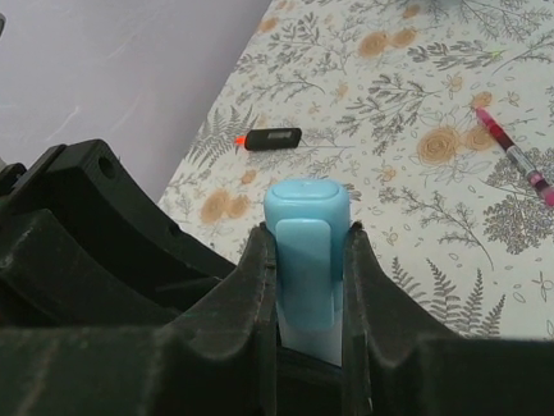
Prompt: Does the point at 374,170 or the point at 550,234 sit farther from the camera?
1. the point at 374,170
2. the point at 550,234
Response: 1. the point at 374,170

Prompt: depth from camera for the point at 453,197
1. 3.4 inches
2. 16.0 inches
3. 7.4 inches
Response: 2. 16.0 inches

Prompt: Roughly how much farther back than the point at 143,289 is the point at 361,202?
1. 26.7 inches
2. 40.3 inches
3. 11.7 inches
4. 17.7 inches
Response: 3. 11.7 inches

